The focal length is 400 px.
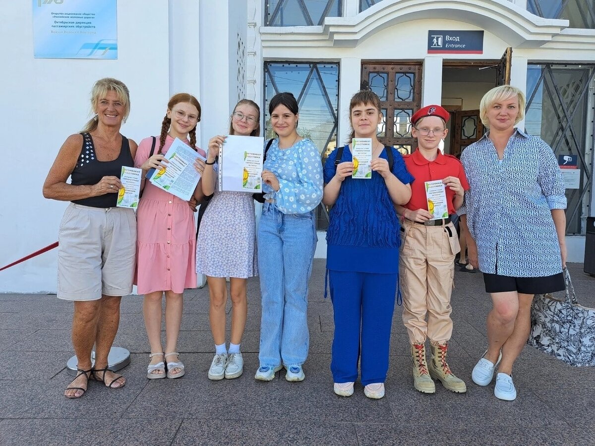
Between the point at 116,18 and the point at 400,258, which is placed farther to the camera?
the point at 116,18

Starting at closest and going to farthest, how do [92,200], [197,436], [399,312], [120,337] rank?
1. [197,436]
2. [92,200]
3. [120,337]
4. [399,312]

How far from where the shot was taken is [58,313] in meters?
4.82

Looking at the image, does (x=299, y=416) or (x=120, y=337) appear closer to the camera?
(x=299, y=416)

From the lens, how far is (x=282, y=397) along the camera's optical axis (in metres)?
2.82

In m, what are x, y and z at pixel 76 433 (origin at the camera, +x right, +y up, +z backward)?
(-1.32, -1.26, -2.39)

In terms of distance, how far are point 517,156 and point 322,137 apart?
216 inches

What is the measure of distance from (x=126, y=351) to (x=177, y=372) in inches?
26.5

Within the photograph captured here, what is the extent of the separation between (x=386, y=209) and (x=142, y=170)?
69.7 inches

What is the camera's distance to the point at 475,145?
9.76 ft

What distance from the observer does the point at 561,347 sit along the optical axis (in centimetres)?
282

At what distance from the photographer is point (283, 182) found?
112 inches

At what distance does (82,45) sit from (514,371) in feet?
20.5

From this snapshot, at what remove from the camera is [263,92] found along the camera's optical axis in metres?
7.81

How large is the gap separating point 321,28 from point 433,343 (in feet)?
19.9

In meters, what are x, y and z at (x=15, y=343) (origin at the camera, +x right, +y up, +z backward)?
(-2.72, -1.16, -3.85)

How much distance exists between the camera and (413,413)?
2.62m

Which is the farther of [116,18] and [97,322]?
[116,18]

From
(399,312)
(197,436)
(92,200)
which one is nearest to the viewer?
(197,436)

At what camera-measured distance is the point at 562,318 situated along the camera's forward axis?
281cm

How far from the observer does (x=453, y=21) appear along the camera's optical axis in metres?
7.22

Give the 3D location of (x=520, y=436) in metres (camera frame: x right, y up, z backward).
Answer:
(1.33, -1.27, -2.39)

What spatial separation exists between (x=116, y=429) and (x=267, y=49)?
681cm
